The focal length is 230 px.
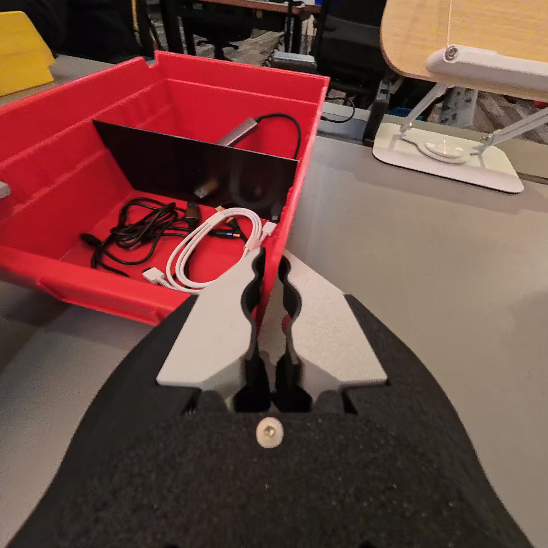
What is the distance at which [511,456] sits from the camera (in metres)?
0.147

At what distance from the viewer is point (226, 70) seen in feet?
0.884

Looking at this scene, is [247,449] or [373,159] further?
[373,159]

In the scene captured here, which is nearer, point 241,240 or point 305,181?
point 241,240

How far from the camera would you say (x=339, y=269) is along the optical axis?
9.07 inches

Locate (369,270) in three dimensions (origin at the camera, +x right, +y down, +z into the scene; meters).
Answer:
(0.096, -0.003, 0.233)

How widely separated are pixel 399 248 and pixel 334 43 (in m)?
1.690

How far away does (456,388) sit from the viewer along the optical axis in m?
0.170

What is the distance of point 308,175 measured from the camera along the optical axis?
1.088ft

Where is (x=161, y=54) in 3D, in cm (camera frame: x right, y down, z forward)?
(-13.1, -25.7, 27.0)

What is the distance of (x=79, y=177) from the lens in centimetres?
21.2

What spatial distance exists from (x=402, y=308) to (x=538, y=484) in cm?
12.7

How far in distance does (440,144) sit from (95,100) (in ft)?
1.624

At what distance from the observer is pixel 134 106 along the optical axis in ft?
0.826

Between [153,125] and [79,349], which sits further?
[153,125]

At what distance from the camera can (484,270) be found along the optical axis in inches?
9.60

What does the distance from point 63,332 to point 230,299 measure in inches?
6.55

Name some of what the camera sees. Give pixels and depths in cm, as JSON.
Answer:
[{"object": "wooden board", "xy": [474, 38], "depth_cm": 24.6}, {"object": "yellow bin", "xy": [20, 50], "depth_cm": 43.1}]
